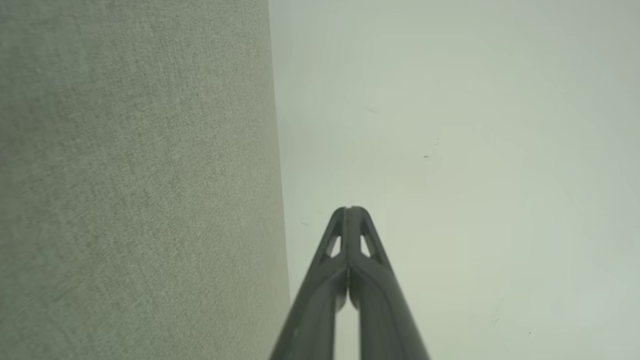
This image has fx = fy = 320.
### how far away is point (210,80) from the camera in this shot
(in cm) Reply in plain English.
Measured from the camera, point (210,80) is 20.4 centimetres away.

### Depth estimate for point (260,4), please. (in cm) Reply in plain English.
Point (260,4) appears at a camera distance of 27.1 centimetres.

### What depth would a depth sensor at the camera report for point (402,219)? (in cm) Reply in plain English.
The z-distance from the camera to point (402,219) is 62.4 centimetres.

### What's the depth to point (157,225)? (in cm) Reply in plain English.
Along the camera's viewing axis, point (157,225) is 17.1 centimetres out.

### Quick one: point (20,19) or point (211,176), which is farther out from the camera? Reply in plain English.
Between point (211,176) and point (20,19), the more distant from the lens is point (211,176).

